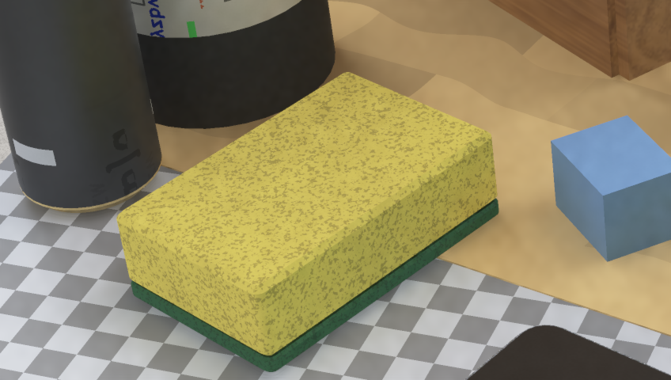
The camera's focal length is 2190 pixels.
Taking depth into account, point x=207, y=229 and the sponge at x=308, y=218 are 33 mm apart.
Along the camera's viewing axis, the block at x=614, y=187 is 711 mm out.
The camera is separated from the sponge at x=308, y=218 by 706 mm.
